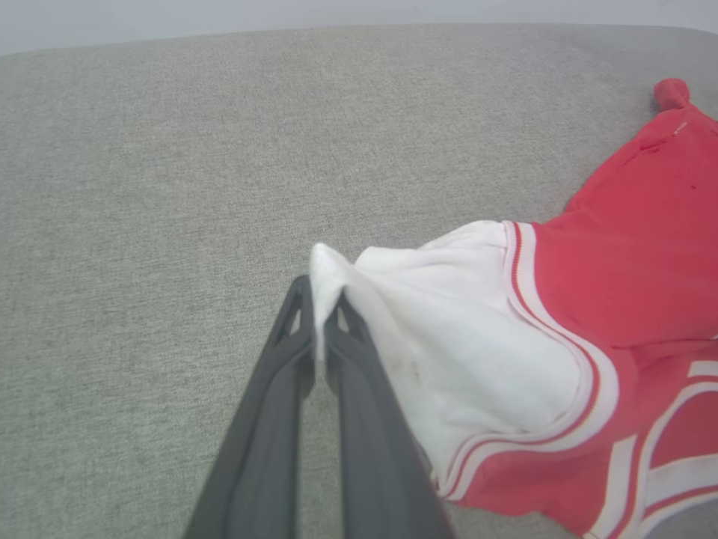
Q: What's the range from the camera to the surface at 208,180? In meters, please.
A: about 0.224 meters
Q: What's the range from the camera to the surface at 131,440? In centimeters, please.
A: about 15.0 centimeters
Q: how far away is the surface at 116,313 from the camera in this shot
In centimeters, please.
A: about 17.4 centimeters
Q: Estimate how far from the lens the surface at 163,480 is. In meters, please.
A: about 0.146 meters
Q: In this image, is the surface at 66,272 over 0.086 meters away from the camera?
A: yes
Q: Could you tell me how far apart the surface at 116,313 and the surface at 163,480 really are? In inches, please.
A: about 3.2 inches
